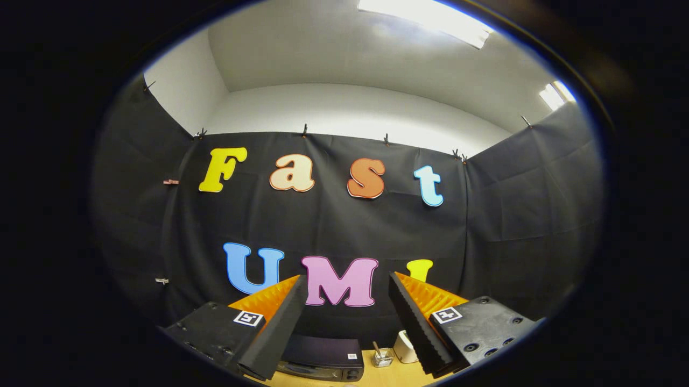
Give me the range from the camera to pixel (279,191). Measure in centimetres. 78.6
Can you estimate how far pixel (356,173) is from pixel (472,185)? Measure in centimetres. 78.8
Is pixel (227,126) located more distant from the camera compared to pixel (465,119)? True or false? False
I need to know which is nearer the camera, pixel (356,173) or pixel (282,95). pixel (356,173)
Tell me the distance from the viewpoint to pixel (223,184). Measure in centimetres. 74.5
what depth is pixel (472,185) at
Measure in centimetres. 93.3
